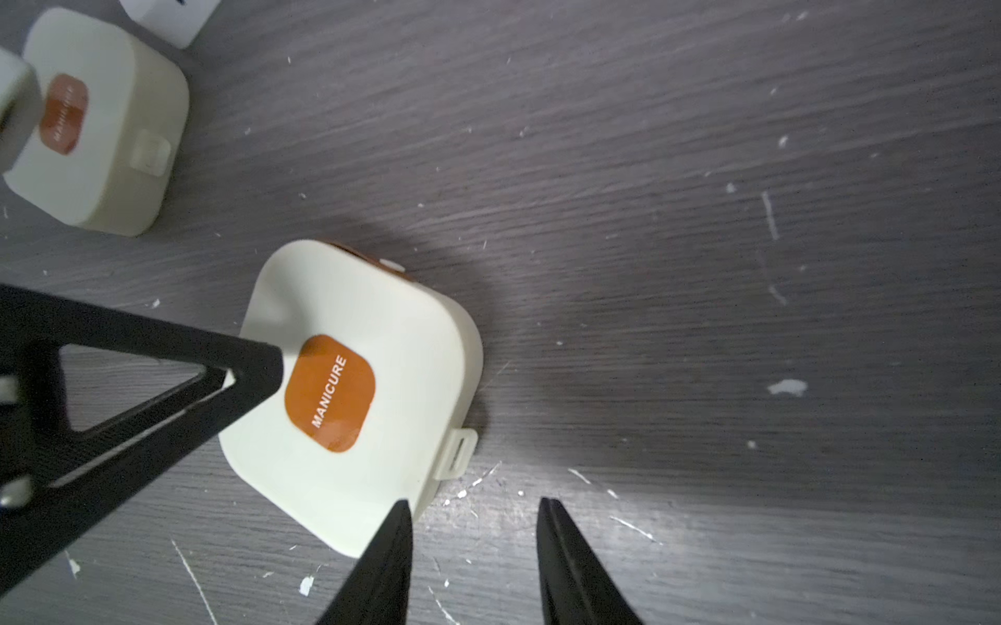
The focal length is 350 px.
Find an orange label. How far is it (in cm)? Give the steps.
Pixel: (330, 392)
Edge pixels: (311, 438), (348, 348)
Apparent size = sqrt((348 - 311)**2 + (438 - 348)**2) = 97 px
Physical size ~ 3.8 cm
Depth = focal length * physical size / apparent size = 350 * 3.8 / 97 = 13.7 cm
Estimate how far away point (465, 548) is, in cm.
15.7
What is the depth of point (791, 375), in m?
0.122
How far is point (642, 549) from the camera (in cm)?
13.6
